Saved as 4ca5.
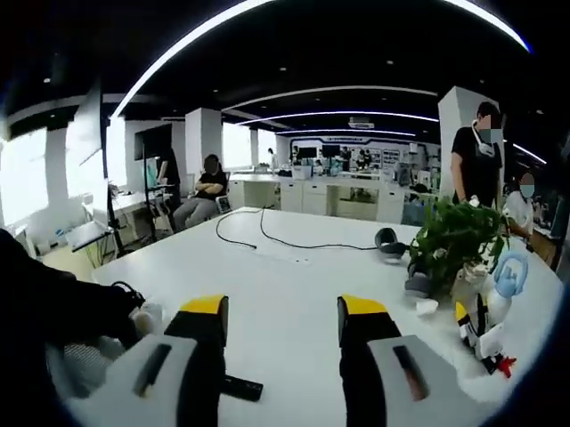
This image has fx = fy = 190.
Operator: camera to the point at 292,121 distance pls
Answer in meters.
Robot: 4.75 metres
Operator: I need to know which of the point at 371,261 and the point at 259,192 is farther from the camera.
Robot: The point at 259,192
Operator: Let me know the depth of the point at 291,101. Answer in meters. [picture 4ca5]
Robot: 3.40 metres
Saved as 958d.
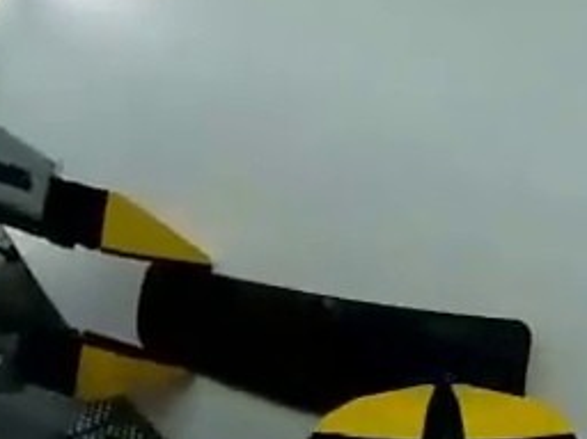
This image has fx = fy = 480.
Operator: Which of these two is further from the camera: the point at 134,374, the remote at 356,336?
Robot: The point at 134,374
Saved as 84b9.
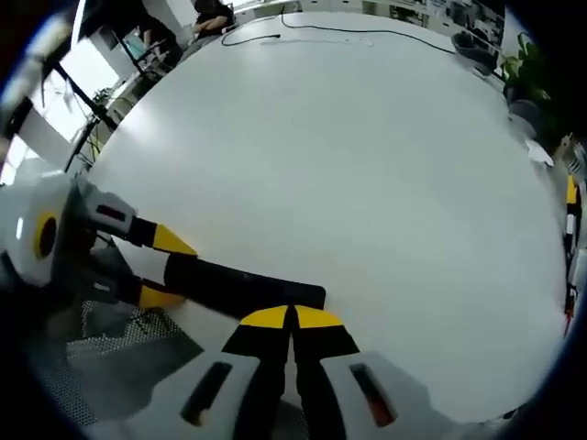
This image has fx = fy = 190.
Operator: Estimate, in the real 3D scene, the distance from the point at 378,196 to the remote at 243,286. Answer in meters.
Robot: 0.13 metres
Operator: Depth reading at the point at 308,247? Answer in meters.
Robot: 0.15 metres
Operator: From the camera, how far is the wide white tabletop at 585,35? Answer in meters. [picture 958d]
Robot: 0.14 metres
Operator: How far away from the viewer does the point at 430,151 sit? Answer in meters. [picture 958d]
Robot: 0.16 metres
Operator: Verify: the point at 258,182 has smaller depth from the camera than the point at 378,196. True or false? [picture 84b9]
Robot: False
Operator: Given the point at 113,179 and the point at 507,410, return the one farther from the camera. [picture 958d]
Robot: The point at 113,179
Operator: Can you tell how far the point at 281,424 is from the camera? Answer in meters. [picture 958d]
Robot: 0.16 metres
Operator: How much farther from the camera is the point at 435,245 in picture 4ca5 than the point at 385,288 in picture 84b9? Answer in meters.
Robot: 0.29 metres
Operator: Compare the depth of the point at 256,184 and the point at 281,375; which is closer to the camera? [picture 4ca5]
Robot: The point at 281,375
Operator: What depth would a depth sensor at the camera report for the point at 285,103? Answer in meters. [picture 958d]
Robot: 0.20 metres
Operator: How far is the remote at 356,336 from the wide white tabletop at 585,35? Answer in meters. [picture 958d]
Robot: 0.13 metres
